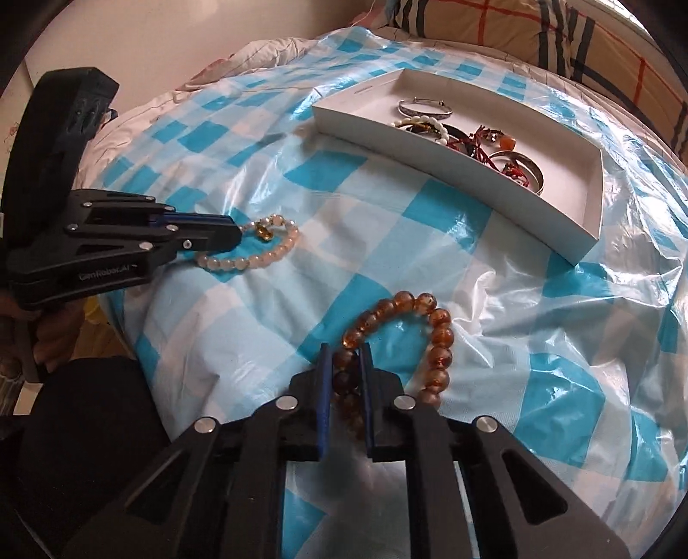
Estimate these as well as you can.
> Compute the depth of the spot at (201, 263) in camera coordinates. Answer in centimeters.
The camera is 13.6 centimeters from the spot at (201, 263).
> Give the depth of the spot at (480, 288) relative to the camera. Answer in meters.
That's 0.144 meters.
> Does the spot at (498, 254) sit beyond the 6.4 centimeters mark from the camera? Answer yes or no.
Yes.
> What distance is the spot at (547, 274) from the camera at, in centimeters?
Roughly 14.6 centimeters.
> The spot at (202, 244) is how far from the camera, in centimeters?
That's 13.8 centimeters.
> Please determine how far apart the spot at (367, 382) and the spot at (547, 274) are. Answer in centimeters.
It comes to 15.1 centimeters.
